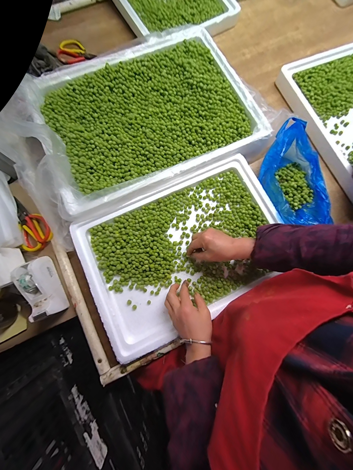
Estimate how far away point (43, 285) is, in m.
0.40
